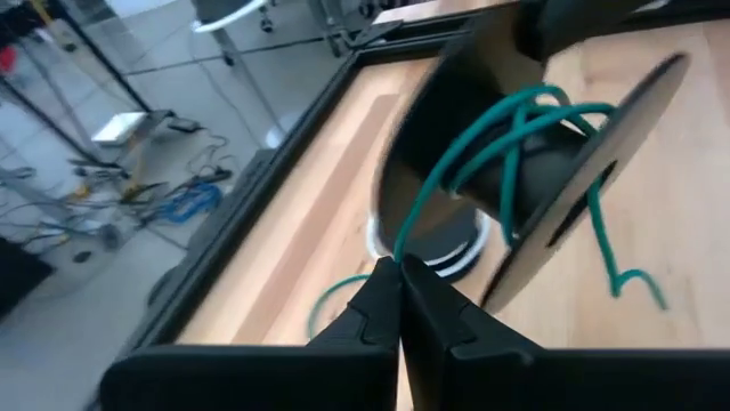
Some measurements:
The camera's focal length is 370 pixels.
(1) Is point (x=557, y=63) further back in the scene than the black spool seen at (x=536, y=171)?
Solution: Yes.
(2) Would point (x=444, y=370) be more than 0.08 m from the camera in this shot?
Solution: No.
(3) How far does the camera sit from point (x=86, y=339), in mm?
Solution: 1462 mm.
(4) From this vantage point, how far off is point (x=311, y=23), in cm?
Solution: 307.1 cm.
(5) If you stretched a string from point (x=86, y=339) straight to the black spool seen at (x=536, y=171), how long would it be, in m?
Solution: 1.882 m.
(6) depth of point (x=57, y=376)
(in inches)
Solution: 54.3 in.
